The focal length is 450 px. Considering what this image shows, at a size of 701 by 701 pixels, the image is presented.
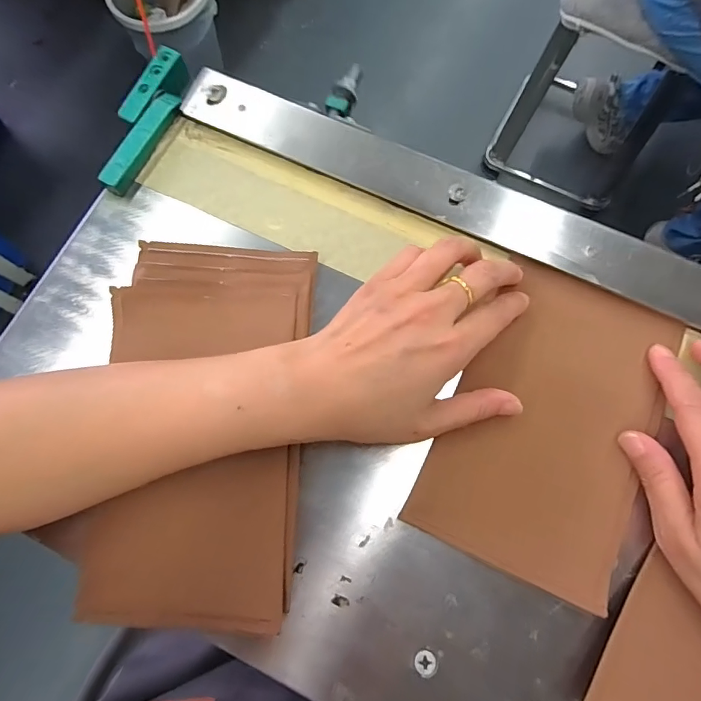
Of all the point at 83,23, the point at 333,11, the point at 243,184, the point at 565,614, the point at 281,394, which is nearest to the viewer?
the point at 281,394

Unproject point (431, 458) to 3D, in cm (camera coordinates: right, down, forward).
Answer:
(4.7, 6.2, 26.1)

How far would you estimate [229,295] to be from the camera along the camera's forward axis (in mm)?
284

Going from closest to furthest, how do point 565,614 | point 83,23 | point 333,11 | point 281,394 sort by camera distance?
point 281,394
point 565,614
point 83,23
point 333,11

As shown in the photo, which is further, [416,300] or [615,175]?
[615,175]

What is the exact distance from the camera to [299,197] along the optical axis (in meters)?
0.31

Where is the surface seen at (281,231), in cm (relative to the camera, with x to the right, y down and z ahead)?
(-4.7, -8.0, 30.3)

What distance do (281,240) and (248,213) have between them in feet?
0.10

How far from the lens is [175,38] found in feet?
4.05

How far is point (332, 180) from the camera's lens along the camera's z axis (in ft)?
1.02

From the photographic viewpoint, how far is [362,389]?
8.94 inches

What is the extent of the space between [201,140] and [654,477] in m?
0.36

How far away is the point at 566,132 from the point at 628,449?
144.1 cm

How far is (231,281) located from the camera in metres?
0.29

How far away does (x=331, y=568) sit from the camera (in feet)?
0.84

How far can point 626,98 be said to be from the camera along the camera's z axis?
1.19m

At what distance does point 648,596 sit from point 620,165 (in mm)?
1226

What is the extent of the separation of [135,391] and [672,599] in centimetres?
29.7

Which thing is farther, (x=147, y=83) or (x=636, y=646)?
(x=147, y=83)

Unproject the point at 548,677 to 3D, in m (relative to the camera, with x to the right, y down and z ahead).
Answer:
(0.104, 0.171, 0.236)

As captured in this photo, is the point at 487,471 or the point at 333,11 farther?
the point at 333,11

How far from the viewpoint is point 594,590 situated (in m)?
0.24

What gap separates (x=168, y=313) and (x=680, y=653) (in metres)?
0.33
